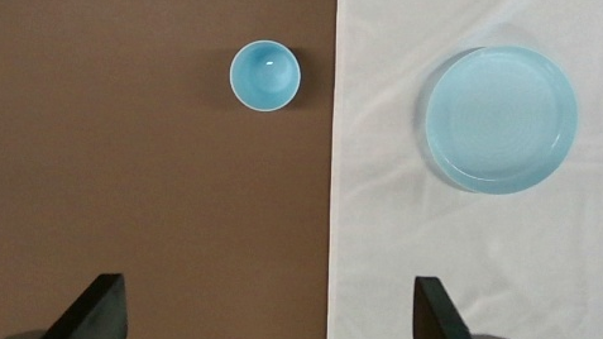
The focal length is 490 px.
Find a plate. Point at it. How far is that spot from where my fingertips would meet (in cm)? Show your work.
Where the fingertips would meet: pixel (269, 304), depth: about 16.4 cm
Plate: pixel (502, 106), depth: about 60.2 cm
Forward = object depth - fingertip depth = 60.2 - 16.4 = 43.8 cm
Right of the fingertips: about 26.0 cm
Down from the fingertips: about -7.8 cm
Distance = sqrt(forward^2 + right^2 + down^2) = sqrt(43.8^2 + 26.0^2 + (-7.8)^2) = 51.5 cm
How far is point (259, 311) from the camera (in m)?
0.657
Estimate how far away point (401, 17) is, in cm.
59.5
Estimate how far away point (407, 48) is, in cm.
60.0
